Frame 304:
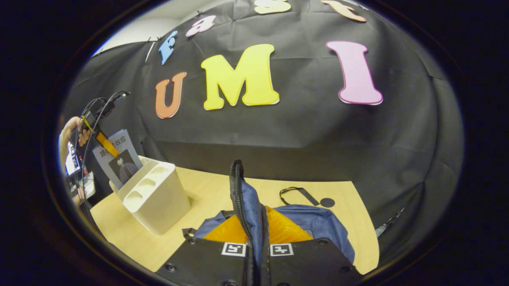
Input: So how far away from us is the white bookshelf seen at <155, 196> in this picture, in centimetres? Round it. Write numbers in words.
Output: Twenty-six centimetres.
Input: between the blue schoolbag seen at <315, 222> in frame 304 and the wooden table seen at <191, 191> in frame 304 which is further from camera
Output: The wooden table.
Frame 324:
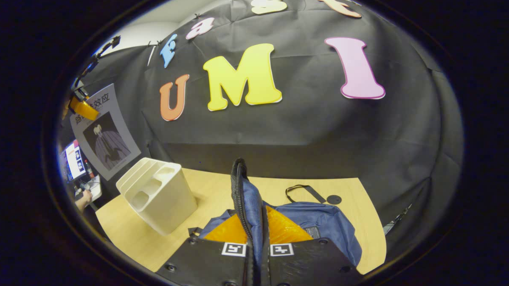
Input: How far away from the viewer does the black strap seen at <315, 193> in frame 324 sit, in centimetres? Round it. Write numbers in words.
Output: Forty-three centimetres.
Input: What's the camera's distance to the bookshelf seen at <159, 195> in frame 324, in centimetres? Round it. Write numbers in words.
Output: Twenty-seven centimetres.
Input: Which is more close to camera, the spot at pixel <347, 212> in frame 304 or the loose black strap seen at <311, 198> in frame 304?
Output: The spot at pixel <347, 212> in frame 304.
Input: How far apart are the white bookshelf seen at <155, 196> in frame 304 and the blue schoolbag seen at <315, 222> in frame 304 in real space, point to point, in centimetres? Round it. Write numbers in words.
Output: Forty-two centimetres.
